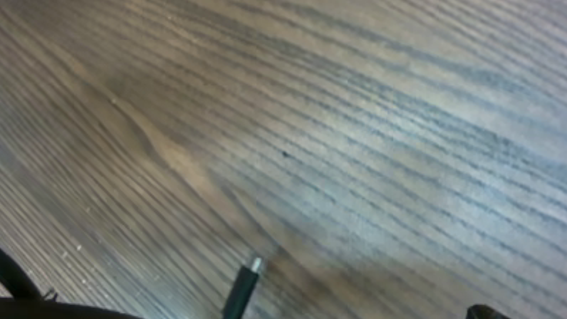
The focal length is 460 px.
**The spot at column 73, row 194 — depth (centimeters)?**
Around 26.9 centimeters.

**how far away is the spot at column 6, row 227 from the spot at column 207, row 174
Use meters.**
Looks like 0.140 meters.

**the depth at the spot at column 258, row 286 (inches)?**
It's roughly 9.3 inches from the lens.

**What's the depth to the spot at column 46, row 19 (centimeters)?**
The camera is 28.6 centimeters from the spot at column 46, row 19.

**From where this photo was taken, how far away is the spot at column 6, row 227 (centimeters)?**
Maybe 27.8 centimeters.

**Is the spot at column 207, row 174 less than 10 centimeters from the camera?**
no

